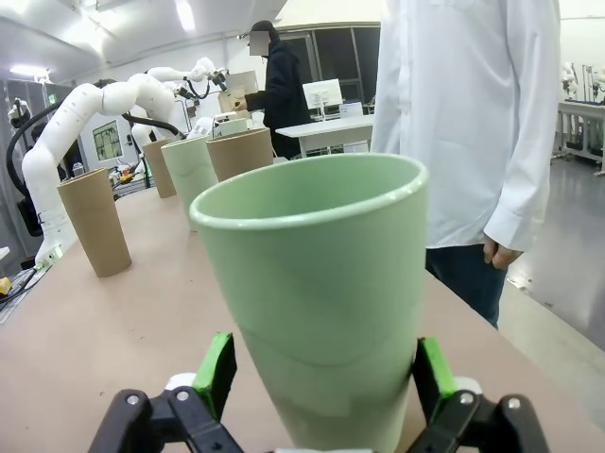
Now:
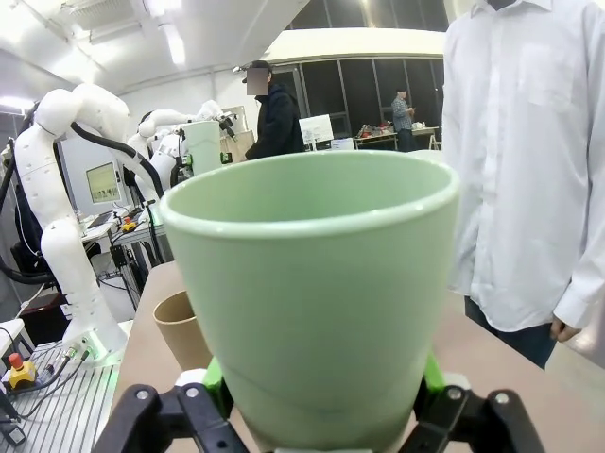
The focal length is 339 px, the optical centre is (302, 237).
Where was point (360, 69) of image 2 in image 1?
[373, 37]
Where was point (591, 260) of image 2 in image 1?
[519, 165]
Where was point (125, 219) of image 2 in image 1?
[124, 172]
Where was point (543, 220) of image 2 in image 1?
[458, 122]
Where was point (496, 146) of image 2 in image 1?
[407, 52]
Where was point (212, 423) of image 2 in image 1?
on the gripper
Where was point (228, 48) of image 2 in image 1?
[237, 14]
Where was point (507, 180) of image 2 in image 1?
[417, 83]
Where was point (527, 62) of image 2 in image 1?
out of view
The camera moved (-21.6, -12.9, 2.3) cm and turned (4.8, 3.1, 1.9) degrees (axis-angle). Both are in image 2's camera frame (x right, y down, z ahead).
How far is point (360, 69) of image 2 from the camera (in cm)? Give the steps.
Same point in image 1: (373, 37)
Lens distortion: too large to triangulate
Depth ≈ 612.8 cm
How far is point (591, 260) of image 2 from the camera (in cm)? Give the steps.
Same point in image 1: (519, 165)
Lens distortion: too large to triangulate
Depth ≈ 46.4 cm
